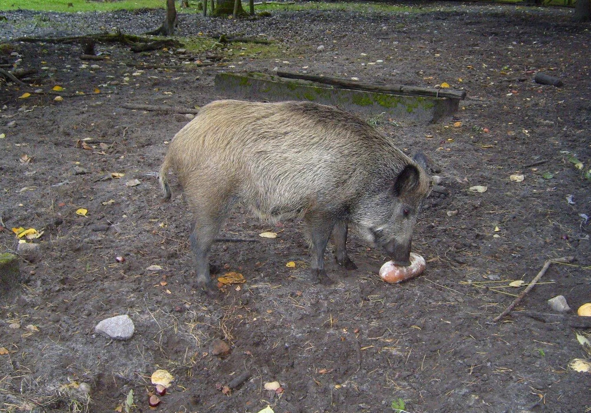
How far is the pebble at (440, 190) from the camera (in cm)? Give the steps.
Opposite edges: (431, 189), (448, 191)
Physical size: about 14.9 cm
Size in pixels = sqrt((448 - 431)^2 + (191 - 189)^2) = 17 px
Focal length: about 510 px
Distance from the camera = focal length * physical size / size in pixels = 510 * 14.9 / 17 = 447.0 cm
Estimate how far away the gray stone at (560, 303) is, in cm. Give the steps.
Opposite edges: (556, 296), (565, 312)
Physical size: about 11.4 cm
Size in pixels = sqrt((565 - 556)^2 + (312 - 296)^2) = 18 px
Distance from the camera = focal length * physical size / size in pixels = 510 * 11.4 / 18 = 323.0 cm
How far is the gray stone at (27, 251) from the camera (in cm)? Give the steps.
Opposite edges: (17, 252), (39, 252)
Physical size: about 15.6 cm
Size in pixels = 39 - 17 = 22 px
Distance from the camera = focal length * physical size / size in pixels = 510 * 15.6 / 22 = 361.6 cm
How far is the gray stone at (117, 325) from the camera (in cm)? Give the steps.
Opposite edges: (95, 327), (134, 327)
Physical size: about 22.2 cm
Size in pixels = 134 - 95 = 39 px
Distance from the camera = focal length * physical size / size in pixels = 510 * 22.2 / 39 = 290.3 cm
